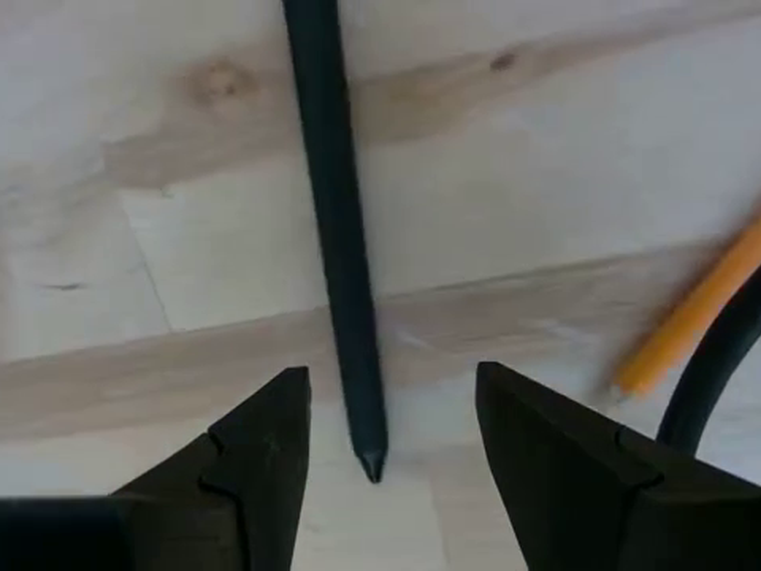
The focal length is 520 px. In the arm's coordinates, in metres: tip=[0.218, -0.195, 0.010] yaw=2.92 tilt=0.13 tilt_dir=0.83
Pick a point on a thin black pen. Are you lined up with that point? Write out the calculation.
Thin black pen: pixel (338, 238)
Spot straight below the gripper: (388, 320)
Error right in the image ≈ -0.013 m
Error up in the image ≈ 0.024 m
Image right, in the arm's axes = (cos(yaw), sin(yaw)) = (cos(2.92), sin(2.92)) = (-0.976, 0.220)
Image up, in the arm's axes = (-sin(yaw), cos(yaw)) = (-0.220, -0.976)
Move = error right × image right + error up × image up = -0.013 × (-0.976, 0.220) + 0.024 × (-0.220, -0.976) = (0.007, -0.026) m
Goal = tip + move = (0.218, -0.195) + (0.007, -0.026) = (0.225, -0.221) m
Length of the move = √(0.007² + (-0.026)²) = 0.027 m
Lined up (within 0.02 m)? 0.027 ≥ 0.02, so no
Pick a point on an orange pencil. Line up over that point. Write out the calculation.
Orange pencil: pixel (734, 286)
Spot straight below the gripper: (388, 320)
Error right in the image ≈ 0.080 m
Error up in the image ≈ 0.014 m
Image right, in the arm's axes = (cos(yaw), sin(yaw)) = (cos(2.92), sin(2.92)) = (-0.976, 0.220)
Image up, in the arm's axes = (-sin(yaw), cos(yaw)) = (-0.220, -0.976)
Move = error right × image right + error up × image up = 0.080 × (-0.976, 0.220) + 0.014 × (-0.220, -0.976) = (-0.081, 0.004) m
Goal = tip + move = (0.218, -0.195) + (-0.081, 0.004) = (0.137, -0.191) m
Length of the move = √((-0.081)² + 0.004²) = 0.081 m
Lined up before the move (within 0.02 m)? 0.081 ≥ 0.02, so no
